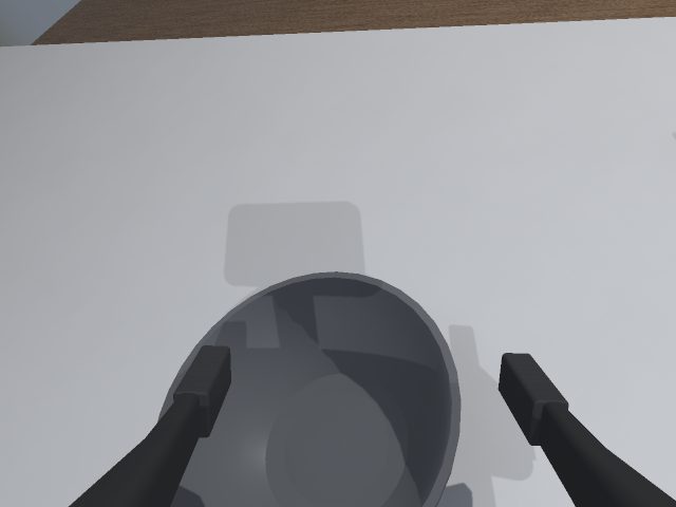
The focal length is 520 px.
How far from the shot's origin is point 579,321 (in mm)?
220

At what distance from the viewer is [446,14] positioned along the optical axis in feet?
6.54

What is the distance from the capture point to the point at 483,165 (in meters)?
0.29

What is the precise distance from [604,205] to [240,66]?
13.65 inches

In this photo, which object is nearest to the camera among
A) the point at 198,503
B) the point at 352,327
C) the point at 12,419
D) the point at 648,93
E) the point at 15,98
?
the point at 198,503

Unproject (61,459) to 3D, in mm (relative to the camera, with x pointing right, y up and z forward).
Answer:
(-147, -110, 277)

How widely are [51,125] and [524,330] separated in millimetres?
534

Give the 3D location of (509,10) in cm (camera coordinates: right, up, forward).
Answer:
(61.1, 86.6, 185.7)

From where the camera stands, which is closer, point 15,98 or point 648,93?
point 648,93

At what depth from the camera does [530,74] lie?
32.4cm

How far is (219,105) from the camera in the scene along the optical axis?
1.465 ft

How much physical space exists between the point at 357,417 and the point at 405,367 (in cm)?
3.1

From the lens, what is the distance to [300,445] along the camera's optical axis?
0.749 feet

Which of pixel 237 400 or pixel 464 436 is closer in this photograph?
pixel 464 436

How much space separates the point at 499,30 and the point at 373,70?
9.2 cm

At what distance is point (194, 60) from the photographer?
51.9 cm

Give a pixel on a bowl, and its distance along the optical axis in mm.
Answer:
(327, 400), 236 mm

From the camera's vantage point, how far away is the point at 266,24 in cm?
252.1
